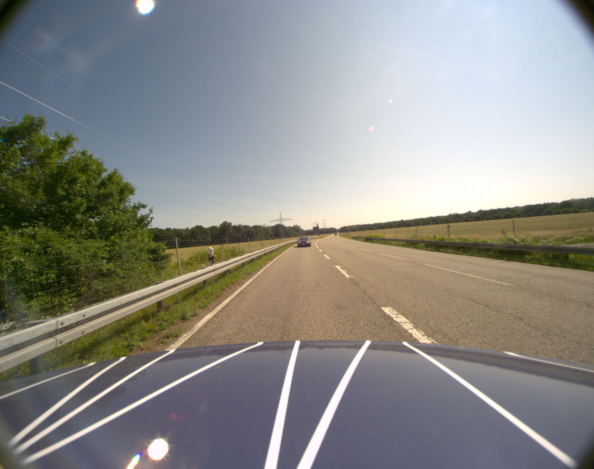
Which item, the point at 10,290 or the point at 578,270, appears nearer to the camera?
the point at 10,290

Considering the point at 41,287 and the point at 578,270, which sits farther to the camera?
the point at 578,270

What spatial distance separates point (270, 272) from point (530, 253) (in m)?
12.0

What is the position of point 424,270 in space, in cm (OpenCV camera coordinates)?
(550, 148, 908)

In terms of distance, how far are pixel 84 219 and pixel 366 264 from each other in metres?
11.6

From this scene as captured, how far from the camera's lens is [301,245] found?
27047 mm

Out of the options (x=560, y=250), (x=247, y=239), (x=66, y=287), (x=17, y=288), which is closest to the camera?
(x=17, y=288)

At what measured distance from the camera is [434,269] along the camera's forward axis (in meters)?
9.27

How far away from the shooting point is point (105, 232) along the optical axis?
6.87m

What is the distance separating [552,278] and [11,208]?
1569cm

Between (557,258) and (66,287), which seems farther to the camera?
(557,258)

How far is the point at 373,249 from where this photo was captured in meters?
21.7

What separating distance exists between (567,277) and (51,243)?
50.9 feet

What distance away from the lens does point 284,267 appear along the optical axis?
35.9 feet

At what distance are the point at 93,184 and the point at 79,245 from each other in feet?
7.15

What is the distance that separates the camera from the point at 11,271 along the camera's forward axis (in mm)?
4278

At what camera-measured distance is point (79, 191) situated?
6.55m

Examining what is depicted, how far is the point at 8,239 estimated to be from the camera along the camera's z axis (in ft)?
16.1

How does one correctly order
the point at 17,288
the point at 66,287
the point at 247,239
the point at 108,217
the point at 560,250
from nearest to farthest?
the point at 17,288
the point at 66,287
the point at 108,217
the point at 560,250
the point at 247,239

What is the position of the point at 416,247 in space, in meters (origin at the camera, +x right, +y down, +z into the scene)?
(10.90, 1.02, 19.29)

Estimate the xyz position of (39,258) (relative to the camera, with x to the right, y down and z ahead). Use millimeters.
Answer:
(-6060, 507, 4893)

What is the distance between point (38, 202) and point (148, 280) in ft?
13.7

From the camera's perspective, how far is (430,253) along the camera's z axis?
15.7m
